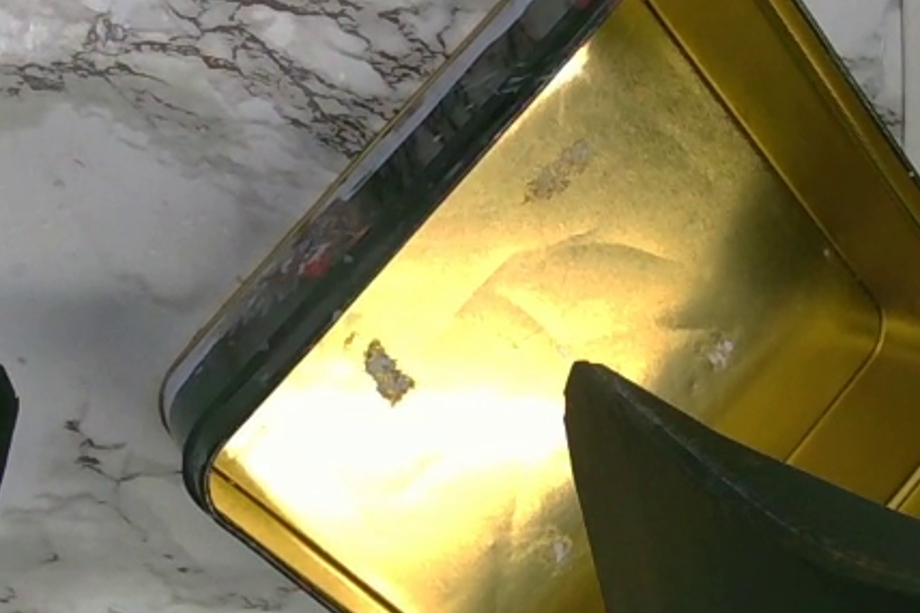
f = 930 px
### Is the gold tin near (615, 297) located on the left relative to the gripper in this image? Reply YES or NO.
NO

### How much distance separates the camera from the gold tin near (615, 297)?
Around 26.6 cm

